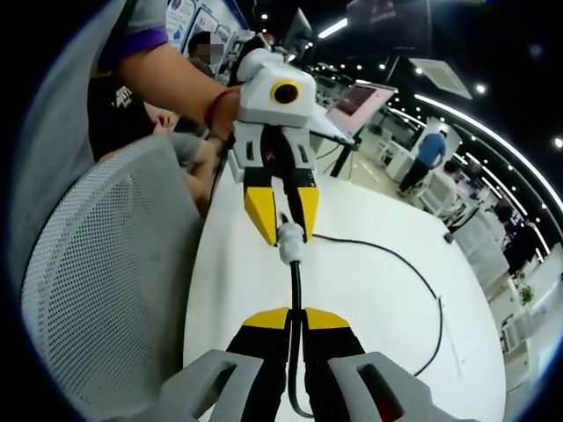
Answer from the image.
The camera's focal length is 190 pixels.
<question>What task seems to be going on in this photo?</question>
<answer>Two grippers seem to be handling a black cable together.</answer>
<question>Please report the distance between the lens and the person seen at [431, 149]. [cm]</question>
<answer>238.1</answer>
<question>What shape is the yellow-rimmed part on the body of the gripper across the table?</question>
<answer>It is round.</answer>
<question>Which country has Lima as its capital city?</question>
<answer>Peru</answer>
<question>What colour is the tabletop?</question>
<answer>The tabletop is white.</answer>
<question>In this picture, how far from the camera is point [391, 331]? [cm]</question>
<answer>26.6</answer>
